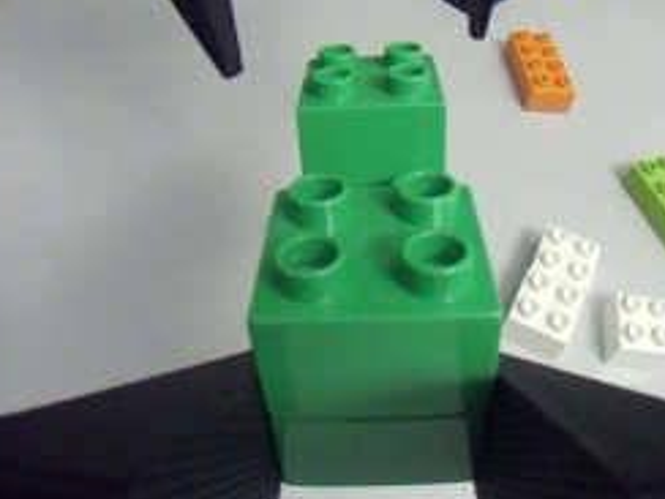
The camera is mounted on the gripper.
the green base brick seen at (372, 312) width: 30 millimeters.
